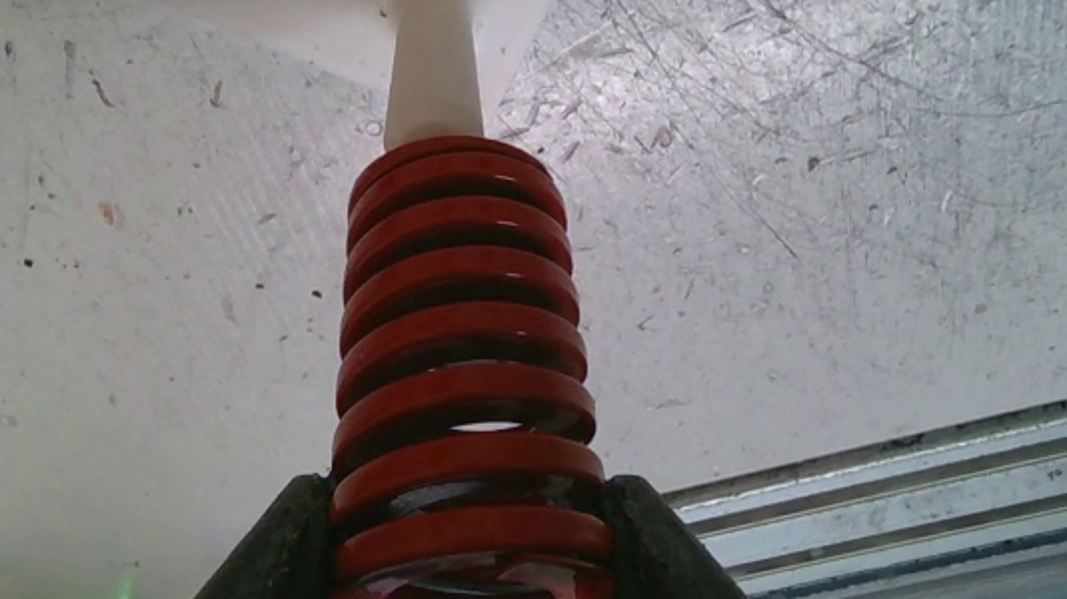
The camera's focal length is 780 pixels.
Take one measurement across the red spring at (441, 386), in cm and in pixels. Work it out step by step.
True size ≈ 2.9 cm
Endpoints: (338, 386), (582, 386)
Size in pixels = 582 - 338 = 244 px
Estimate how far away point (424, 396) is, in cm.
8.6
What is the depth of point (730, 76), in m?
0.176
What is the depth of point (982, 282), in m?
0.211
